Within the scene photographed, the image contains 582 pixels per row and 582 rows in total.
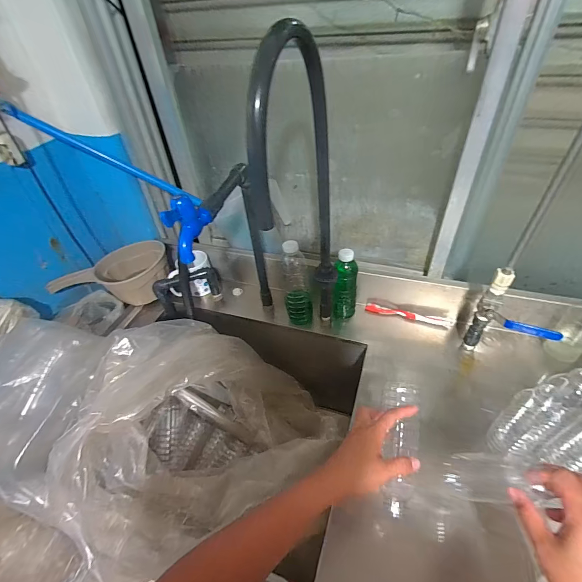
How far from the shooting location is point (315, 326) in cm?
80.1

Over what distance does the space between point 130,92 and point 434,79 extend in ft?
2.179

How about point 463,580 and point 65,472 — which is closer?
point 65,472

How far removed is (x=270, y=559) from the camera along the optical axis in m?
0.352

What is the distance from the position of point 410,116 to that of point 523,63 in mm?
179

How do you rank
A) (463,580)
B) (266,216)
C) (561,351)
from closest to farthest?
(266,216) < (463,580) < (561,351)

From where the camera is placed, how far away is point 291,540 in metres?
0.363

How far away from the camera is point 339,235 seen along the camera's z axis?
853 millimetres

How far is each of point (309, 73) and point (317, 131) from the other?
0.077 m

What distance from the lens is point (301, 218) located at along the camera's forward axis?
862 millimetres

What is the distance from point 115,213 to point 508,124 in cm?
99.2

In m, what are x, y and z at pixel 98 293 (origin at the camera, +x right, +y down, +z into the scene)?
(-0.524, 0.007, 0.879)

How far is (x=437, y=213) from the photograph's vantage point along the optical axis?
2.372ft

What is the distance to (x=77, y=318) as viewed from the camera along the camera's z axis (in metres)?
0.816

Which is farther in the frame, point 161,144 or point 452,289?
point 161,144

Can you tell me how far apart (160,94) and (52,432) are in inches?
29.05

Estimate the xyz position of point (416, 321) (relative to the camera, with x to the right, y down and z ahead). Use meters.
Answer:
(0.297, 0.071, 0.763)

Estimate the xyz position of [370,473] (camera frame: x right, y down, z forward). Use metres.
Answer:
(0.096, 0.219, 0.388)

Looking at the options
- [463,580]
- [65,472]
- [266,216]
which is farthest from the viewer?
[463,580]

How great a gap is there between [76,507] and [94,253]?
0.647 m

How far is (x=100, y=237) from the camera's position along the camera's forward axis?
91.4 centimetres

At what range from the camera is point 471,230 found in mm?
689
